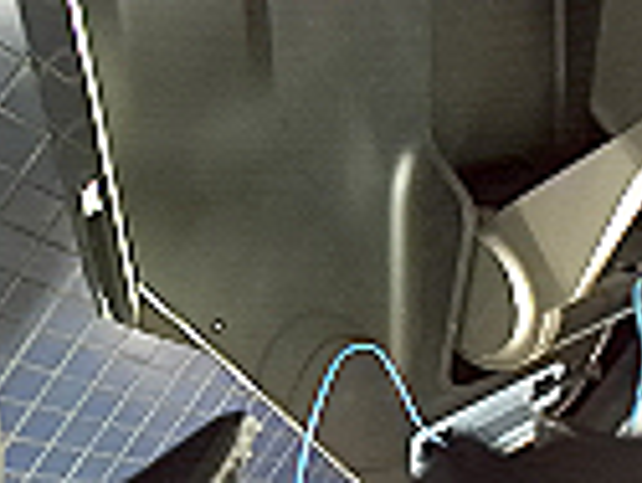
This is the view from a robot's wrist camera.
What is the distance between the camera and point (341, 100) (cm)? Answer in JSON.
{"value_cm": 29.7}

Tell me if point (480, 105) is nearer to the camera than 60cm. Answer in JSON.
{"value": true}

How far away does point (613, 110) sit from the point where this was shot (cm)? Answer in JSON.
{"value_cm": 44.5}

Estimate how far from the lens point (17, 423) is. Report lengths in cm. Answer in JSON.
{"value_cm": 56.8}

